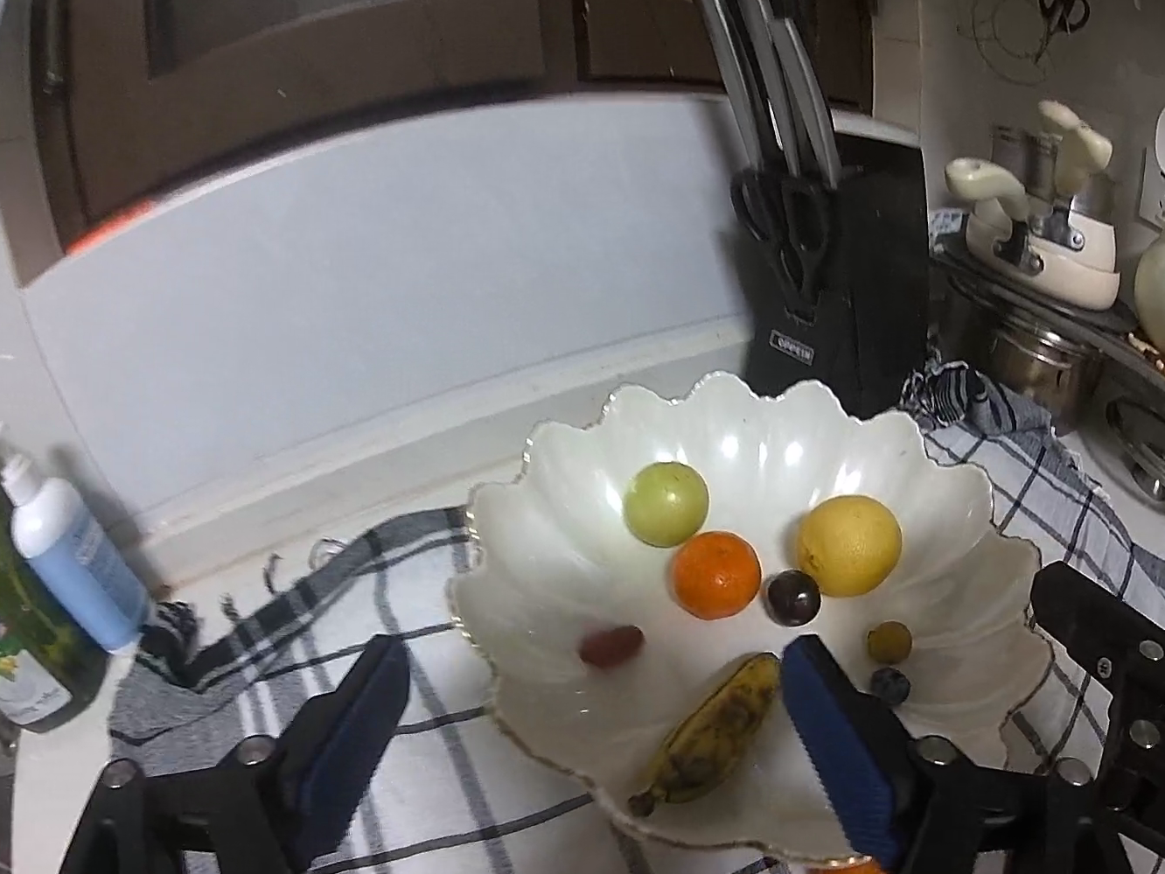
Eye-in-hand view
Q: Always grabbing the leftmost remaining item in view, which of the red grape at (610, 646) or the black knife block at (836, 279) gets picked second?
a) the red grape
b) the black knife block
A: b
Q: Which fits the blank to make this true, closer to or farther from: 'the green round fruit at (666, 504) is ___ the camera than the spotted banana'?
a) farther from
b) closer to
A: a
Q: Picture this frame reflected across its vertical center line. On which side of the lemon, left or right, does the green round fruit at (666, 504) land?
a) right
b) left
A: a
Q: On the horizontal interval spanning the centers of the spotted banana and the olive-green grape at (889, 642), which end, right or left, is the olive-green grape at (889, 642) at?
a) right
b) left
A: a
